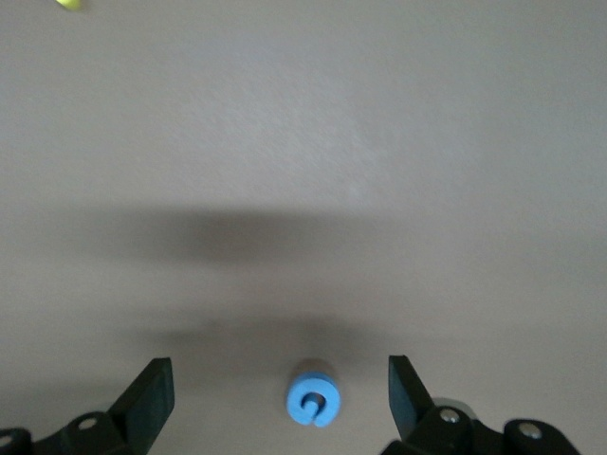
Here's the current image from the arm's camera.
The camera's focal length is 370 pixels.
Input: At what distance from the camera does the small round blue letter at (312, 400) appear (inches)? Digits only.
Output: 8.5
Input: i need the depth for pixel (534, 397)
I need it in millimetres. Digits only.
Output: 239
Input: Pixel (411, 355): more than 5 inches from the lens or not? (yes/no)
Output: yes
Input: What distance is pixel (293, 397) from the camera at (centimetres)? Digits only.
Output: 21.4
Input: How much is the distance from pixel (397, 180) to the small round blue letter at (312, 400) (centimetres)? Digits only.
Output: 14.0
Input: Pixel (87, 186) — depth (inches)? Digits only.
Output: 8.0
